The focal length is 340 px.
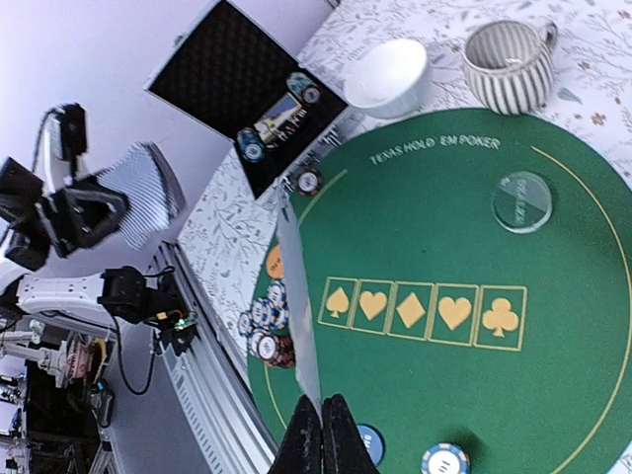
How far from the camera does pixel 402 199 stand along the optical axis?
1.214 feet

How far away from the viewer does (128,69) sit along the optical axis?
54.6cm

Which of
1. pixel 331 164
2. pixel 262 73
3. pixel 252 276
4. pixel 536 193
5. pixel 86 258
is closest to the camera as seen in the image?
pixel 536 193

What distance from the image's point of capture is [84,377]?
0.76 metres

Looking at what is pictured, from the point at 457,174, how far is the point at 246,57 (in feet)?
1.36

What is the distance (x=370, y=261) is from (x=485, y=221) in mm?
132

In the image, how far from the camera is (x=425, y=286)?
1.040 ft

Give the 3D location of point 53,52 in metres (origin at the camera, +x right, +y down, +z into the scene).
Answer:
(-0.505, -0.349, 0.438)

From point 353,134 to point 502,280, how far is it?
290 millimetres

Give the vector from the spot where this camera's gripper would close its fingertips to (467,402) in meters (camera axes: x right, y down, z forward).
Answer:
(0.129, 0.093, 0.156)

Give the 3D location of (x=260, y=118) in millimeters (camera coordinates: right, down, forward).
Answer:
(-107, -216, 594)

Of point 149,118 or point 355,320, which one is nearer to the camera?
point 355,320

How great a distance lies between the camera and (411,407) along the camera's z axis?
0.913 ft

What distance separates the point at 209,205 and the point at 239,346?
31.6 centimetres

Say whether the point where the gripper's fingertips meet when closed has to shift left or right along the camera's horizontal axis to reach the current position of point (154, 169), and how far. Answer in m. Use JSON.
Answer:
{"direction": "left", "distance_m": 0.122}

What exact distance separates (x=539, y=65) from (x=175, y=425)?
2.342 ft

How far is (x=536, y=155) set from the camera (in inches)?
11.09

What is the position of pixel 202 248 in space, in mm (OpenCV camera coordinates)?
(-219, 24, 616)

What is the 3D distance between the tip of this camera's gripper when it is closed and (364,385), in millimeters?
249

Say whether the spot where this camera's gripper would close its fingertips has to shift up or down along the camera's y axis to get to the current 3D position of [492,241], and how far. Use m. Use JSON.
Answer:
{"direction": "up", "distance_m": 0.047}

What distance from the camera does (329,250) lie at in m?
0.41

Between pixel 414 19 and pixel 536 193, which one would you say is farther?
pixel 414 19

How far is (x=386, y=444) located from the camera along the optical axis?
27.7 centimetres

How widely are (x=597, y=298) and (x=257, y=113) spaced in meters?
0.59

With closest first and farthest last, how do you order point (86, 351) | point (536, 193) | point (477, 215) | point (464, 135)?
point (536, 193), point (477, 215), point (464, 135), point (86, 351)

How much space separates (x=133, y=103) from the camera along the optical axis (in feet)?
1.92

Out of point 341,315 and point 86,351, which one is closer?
point 341,315
